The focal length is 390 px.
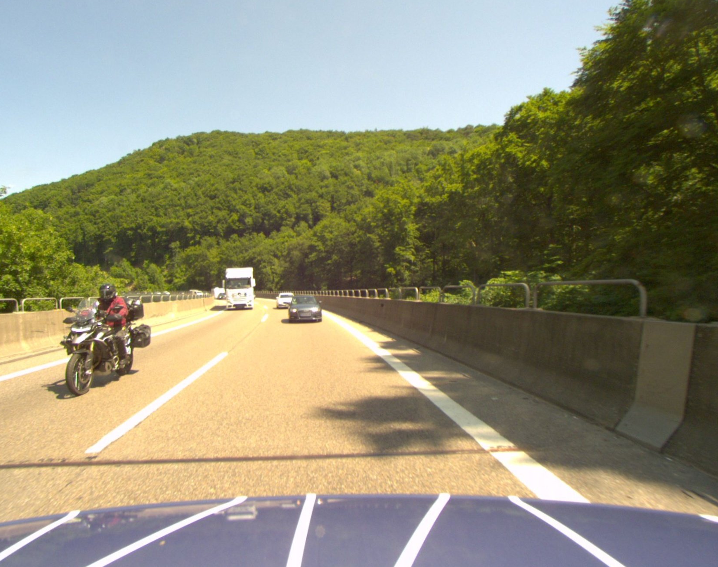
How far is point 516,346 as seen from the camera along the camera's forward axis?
633 cm

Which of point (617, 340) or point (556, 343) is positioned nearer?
point (617, 340)

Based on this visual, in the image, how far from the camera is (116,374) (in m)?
6.54

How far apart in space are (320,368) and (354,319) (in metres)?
11.4

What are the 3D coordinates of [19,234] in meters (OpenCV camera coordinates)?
(-14.85, -2.12, 15.58)

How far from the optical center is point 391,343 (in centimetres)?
1133

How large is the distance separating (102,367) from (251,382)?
8.39ft

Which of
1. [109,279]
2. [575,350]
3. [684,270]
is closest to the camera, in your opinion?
[575,350]

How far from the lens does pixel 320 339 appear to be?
525 inches

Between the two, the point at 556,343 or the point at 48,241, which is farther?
the point at 48,241

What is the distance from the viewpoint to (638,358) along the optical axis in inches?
164

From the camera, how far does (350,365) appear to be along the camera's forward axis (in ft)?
26.7

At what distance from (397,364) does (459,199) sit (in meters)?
51.4

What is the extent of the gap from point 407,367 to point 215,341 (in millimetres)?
7965

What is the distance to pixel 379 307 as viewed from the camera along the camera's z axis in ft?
53.5

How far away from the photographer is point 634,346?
14.0 ft

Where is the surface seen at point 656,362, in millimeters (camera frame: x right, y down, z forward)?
(2708, 745, 4004)

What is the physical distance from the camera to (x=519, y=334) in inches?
249

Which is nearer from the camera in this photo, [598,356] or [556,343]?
[598,356]

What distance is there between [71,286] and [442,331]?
2719 centimetres

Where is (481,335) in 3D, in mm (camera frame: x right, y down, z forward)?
(2169, 973, 7504)

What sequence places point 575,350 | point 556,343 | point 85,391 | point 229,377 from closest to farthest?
point 575,350, point 556,343, point 85,391, point 229,377

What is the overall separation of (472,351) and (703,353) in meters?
4.29
